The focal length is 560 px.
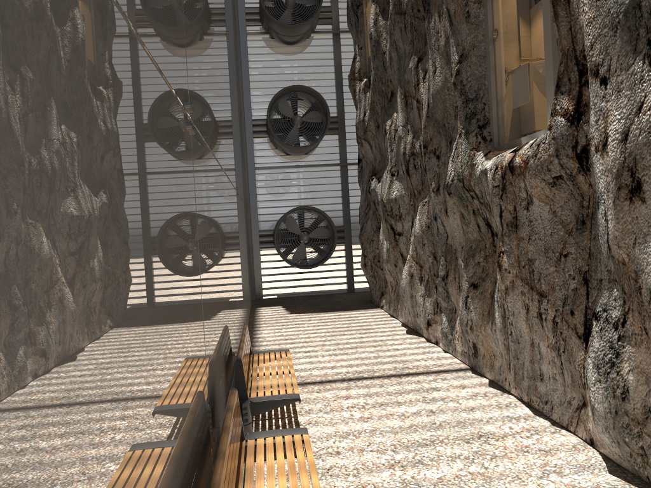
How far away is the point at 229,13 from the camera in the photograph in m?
11.0

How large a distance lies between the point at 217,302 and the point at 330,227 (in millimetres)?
10523

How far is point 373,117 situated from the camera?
38.4 feet

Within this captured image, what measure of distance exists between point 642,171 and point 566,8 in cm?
168

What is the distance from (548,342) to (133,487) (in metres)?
4.35

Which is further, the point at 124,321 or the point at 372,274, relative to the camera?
the point at 372,274

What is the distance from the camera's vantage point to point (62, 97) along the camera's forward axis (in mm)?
1118

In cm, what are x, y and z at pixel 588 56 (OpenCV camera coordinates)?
(188, -135, 404)

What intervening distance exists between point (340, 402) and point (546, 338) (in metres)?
2.19

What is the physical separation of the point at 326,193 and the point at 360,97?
11.9ft

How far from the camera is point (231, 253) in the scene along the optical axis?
21.7 feet

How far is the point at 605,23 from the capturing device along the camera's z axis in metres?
3.84

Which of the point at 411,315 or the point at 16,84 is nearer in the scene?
the point at 16,84

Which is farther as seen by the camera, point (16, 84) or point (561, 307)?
point (561, 307)

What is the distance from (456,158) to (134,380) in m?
5.69

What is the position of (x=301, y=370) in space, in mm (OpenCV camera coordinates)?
(-312, 1662, 7387)

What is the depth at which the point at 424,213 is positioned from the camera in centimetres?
871

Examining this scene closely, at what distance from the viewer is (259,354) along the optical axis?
6.45 m

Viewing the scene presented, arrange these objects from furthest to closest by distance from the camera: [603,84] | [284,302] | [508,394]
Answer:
[284,302] > [508,394] > [603,84]

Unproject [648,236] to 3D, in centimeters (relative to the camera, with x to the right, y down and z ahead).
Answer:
(200, -5, 348)

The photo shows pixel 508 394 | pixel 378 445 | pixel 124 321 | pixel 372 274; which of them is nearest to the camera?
pixel 124 321

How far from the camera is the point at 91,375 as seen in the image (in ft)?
3.90

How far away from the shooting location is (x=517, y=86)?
5965 millimetres
